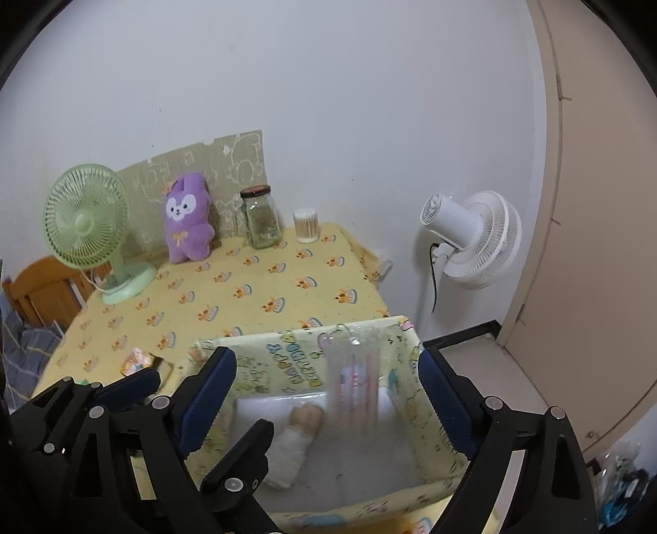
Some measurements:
The distance between the lens and the spot at x=444, y=220 is 22.0 inches.
From where the picture was taken, the spot at x=470, y=136 is about 24.2 inches away.
The spot at x=469, y=170 sits 26.7 inches from the camera.
Seen from the camera, of the spot at x=148, y=123 and the spot at x=403, y=488 the further one is the spot at x=148, y=123.
